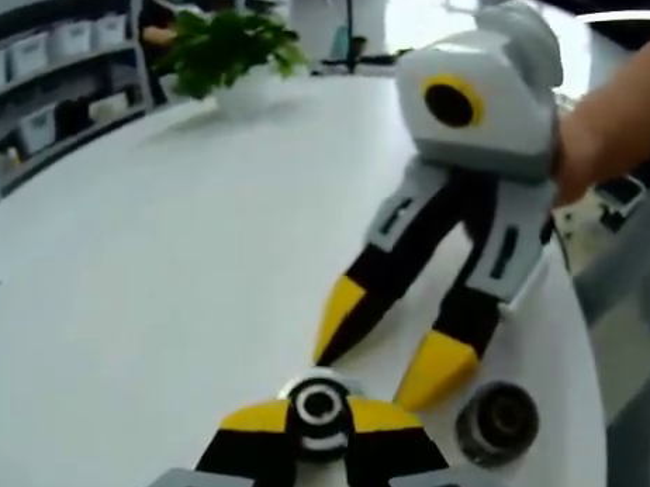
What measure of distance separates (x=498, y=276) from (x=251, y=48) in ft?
2.168

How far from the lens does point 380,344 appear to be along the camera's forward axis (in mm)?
164

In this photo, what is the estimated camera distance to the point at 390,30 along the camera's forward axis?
3.839 metres

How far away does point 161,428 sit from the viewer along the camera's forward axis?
117mm

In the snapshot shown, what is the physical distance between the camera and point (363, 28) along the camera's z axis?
155.09 inches

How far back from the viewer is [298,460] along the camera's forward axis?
0.110m

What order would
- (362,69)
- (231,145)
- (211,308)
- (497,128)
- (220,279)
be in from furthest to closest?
(362,69) > (231,145) > (220,279) > (211,308) > (497,128)

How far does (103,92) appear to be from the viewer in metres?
1.801

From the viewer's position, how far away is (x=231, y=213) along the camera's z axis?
28.5 cm

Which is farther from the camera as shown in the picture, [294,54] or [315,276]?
[294,54]

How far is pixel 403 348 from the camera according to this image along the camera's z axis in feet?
0.529

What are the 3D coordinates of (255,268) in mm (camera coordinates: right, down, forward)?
(-52, 18, 220)

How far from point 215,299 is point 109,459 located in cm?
13.0

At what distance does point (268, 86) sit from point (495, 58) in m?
0.700

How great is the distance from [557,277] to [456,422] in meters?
0.171

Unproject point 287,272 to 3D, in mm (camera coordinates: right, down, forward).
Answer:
(-27, 21, 216)

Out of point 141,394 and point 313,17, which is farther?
point 313,17
